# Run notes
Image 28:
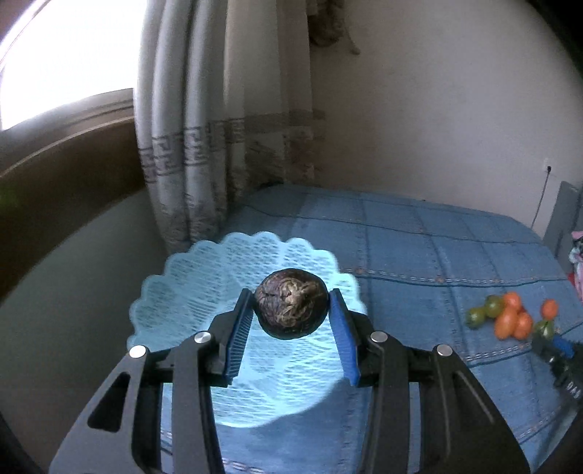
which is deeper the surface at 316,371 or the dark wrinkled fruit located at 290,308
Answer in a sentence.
Of the surface at 316,371 and the dark wrinkled fruit located at 290,308, the camera is farther from the surface at 316,371.
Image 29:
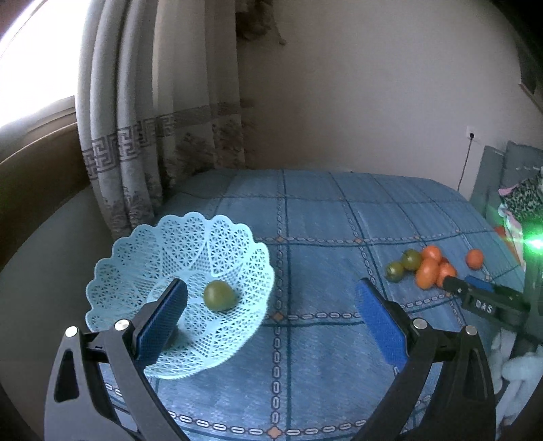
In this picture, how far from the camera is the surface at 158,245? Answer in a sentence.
The z-distance from the camera to the surface at 158,245 is 26.4 cm.
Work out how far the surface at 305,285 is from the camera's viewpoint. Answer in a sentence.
Measured from the camera, the surface at 305,285 is 25.0 cm away.
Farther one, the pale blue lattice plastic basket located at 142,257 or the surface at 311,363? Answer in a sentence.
Of the two, the pale blue lattice plastic basket located at 142,257 and the surface at 311,363, the farther is the pale blue lattice plastic basket located at 142,257.
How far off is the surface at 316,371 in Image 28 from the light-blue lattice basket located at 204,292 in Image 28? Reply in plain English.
Straight-line distance, the light-blue lattice basket located at 204,292 in Image 28 to the surface at 316,371 in Image 28: 15.8 cm.
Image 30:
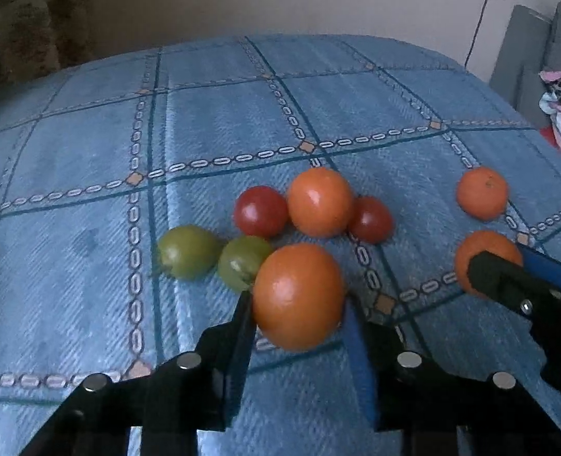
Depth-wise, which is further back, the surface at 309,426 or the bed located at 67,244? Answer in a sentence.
Given the surface at 309,426 and the bed located at 67,244, the farther one from the lens is the bed located at 67,244.
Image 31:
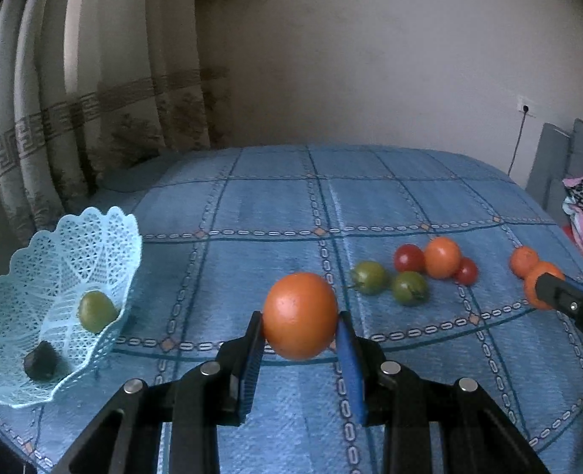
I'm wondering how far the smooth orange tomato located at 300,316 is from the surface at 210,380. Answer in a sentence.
The surface at 210,380 and the smooth orange tomato located at 300,316 sit about 4.7 cm from each other.
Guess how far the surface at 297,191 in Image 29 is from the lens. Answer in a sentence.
In camera coordinates, the surface at 297,191 in Image 29 has a depth of 44.0 cm.
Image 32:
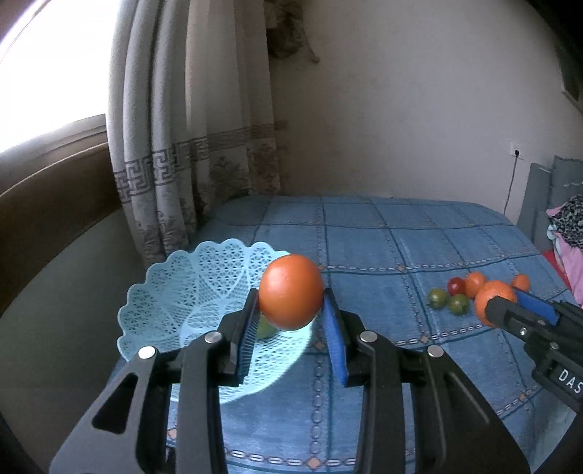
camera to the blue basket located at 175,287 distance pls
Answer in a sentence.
The depth of the blue basket located at 175,287 is 26.5 cm.
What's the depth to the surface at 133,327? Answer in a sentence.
Measured from the camera, the surface at 133,327 is 18.7 cm away.
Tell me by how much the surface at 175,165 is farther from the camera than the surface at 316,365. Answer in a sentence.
Along the viewing axis, the surface at 175,165 lies beyond the surface at 316,365 by 12.8 cm.
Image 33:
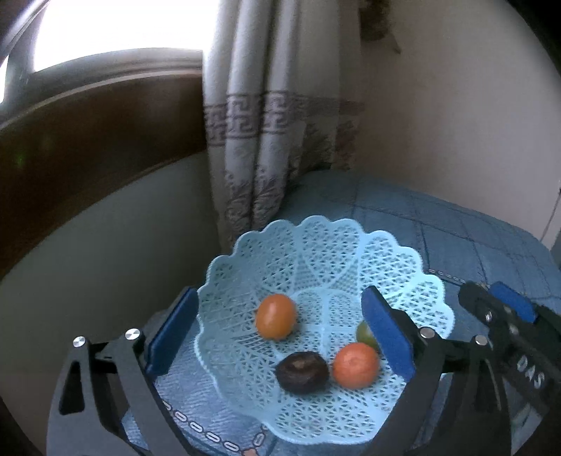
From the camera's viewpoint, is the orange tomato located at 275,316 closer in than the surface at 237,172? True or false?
True.
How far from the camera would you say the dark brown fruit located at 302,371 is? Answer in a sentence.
The dark brown fruit located at 302,371 has a depth from the camera of 13.2 cm.
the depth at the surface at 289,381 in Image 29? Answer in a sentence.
From where the picture was taken, the surface at 289,381 in Image 29 is about 15.3 cm away.
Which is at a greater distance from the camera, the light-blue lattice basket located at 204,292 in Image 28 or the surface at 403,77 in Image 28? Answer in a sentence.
Of the light-blue lattice basket located at 204,292 in Image 28 and the surface at 403,77 in Image 28, the camera is farther from the surface at 403,77 in Image 28.
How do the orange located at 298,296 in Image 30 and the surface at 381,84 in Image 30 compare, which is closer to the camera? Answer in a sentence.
Of the orange located at 298,296 in Image 30 and the surface at 381,84 in Image 30, the lower depth value goes to the orange located at 298,296 in Image 30.
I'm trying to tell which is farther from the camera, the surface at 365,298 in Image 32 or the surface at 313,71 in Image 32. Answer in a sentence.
Looking at the surface at 365,298 in Image 32 and the surface at 313,71 in Image 32, the one further back is the surface at 313,71 in Image 32.
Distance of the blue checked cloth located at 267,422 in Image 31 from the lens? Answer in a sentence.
The blue checked cloth located at 267,422 in Image 31 lies at roughly 13.0 cm from the camera.
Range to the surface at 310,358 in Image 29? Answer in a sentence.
The distance between the lens and the surface at 310,358 in Image 29 is 17.2 cm.
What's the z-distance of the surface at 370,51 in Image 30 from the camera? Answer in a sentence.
The surface at 370,51 in Image 30 is at a depth of 37.4 cm.
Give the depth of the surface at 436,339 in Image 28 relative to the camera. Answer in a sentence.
The distance between the camera and the surface at 436,339 in Image 28 comes out to 19.8 cm.
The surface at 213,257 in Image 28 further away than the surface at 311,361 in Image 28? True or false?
True.
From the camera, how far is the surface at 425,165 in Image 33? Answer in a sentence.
The depth of the surface at 425,165 in Image 33 is 91.1 cm.
